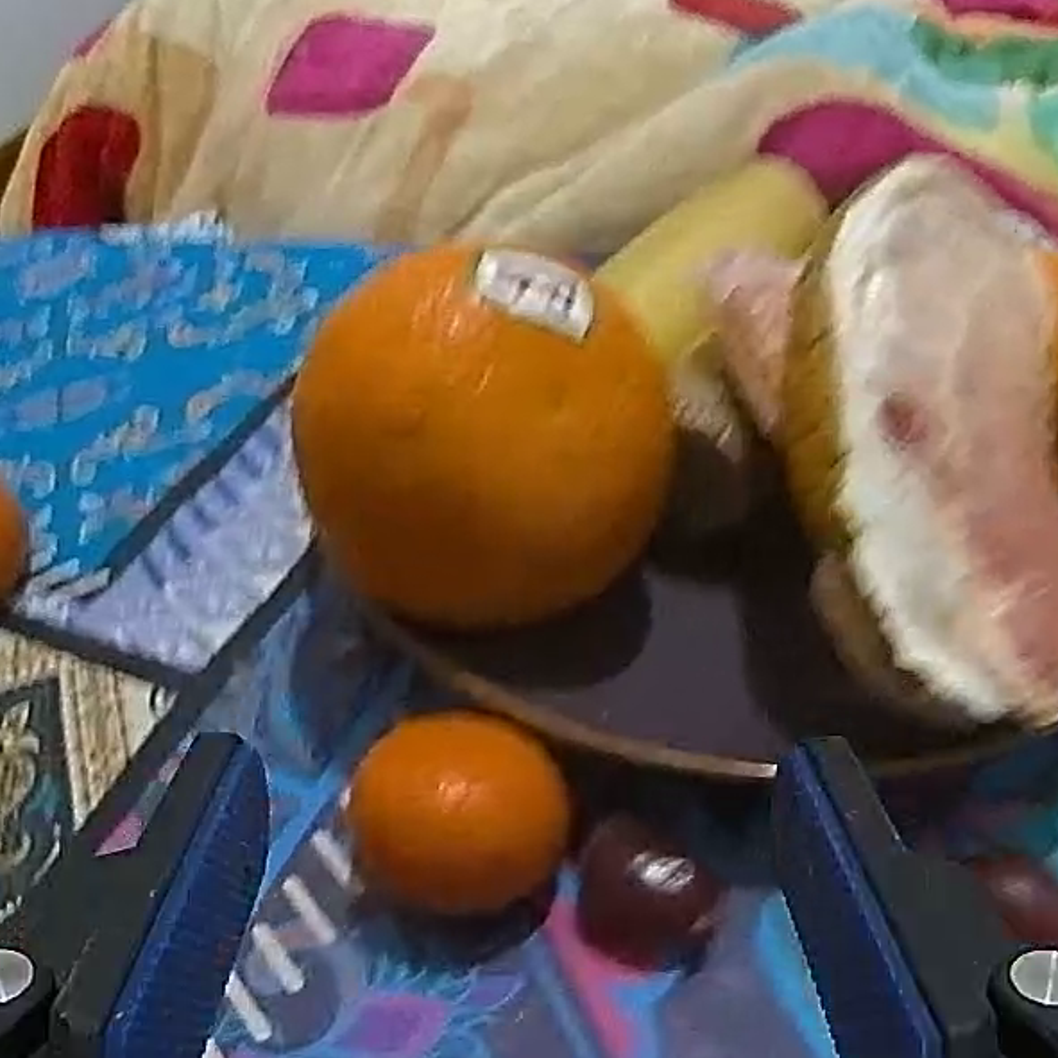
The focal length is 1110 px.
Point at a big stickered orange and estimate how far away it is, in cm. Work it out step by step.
Location: (478, 410)
Edges: (294, 436), (674, 436)
Apparent size = 674 - 294 = 380 px
Physical size ≈ 6.3 cm
Depth = focal length · physical size / apparent size = 1110 · 6.3 / 380 = 18.4 cm
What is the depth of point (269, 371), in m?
0.31
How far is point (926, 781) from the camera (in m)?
0.18
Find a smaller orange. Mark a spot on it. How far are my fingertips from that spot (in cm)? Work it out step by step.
Where the fingertips would meet: pixel (520, 800), depth ≈ 12.9 cm
Smaller orange: pixel (459, 813), depth ≈ 15.7 cm
Ahead = object depth - fingertip depth = 15.7 - 12.9 = 2.8 cm
Right of the fingertips ≈ -0.9 cm
Down from the fingertips ≈ 1.0 cm
Distance = √(ahead² + right² + down²) = √(2.8² + (-0.9)² + 1.0²) = 3.1 cm
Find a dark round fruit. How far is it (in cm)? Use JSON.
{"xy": [648, 903], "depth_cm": 15.6}
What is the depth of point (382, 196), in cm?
54.3
